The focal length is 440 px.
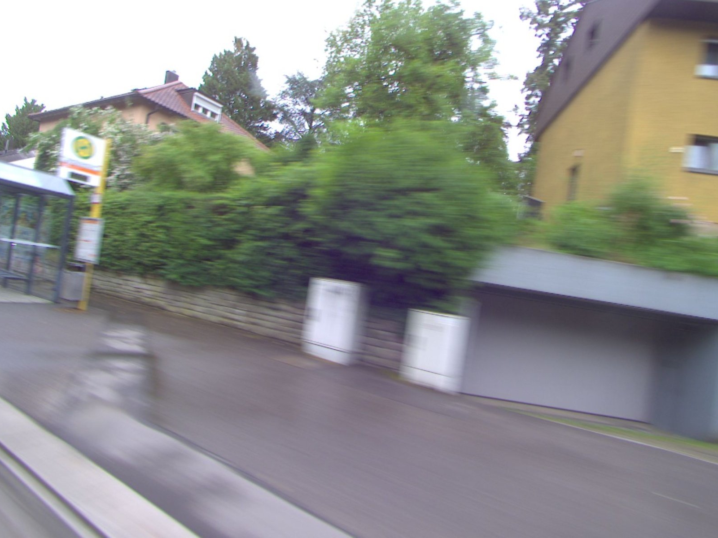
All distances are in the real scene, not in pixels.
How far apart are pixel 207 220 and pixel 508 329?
6.93 m

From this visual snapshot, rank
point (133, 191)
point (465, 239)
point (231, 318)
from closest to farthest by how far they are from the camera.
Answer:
point (465, 239) < point (231, 318) < point (133, 191)

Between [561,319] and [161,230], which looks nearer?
[561,319]

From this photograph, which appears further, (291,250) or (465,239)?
(291,250)

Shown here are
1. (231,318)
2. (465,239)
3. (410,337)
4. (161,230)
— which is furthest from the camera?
(161,230)

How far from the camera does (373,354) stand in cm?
729

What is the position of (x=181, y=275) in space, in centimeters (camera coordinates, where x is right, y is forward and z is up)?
(-404, 1005, -15)

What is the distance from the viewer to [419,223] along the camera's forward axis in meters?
6.16

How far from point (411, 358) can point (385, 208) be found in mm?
2216

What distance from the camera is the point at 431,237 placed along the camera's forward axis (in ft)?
19.8

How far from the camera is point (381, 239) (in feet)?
20.9

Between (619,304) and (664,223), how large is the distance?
198 cm

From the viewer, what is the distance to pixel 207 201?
10076 millimetres

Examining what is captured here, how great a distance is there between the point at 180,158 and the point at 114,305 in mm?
3954

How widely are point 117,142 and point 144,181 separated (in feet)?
4.52

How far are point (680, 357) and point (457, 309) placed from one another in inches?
234

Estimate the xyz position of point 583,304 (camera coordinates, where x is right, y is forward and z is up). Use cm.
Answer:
(468, 926, -72)

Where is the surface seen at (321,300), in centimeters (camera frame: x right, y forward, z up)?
(-63, 749, -51)

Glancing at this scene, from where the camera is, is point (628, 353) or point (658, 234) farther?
point (628, 353)

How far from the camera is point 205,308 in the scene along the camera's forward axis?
9795mm

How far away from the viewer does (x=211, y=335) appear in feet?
26.5

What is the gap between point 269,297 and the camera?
8501 mm

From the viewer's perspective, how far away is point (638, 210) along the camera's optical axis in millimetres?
8769
